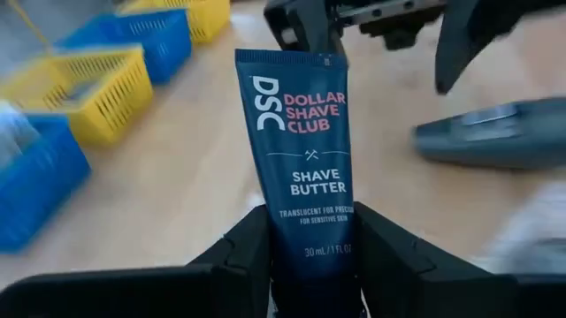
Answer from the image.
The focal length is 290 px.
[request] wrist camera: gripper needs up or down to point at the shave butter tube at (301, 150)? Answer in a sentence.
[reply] In the camera picture, the jaws need to travel toward the shave butter tube at (301, 150) by going up.
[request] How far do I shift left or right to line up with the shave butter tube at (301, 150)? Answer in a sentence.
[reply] Laterally, the shave butter tube at (301, 150) lies away from the gripper tips by 5 millimetres left.
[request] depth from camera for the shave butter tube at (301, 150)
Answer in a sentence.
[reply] The shave butter tube at (301, 150) sits 85 millimetres from the camera.
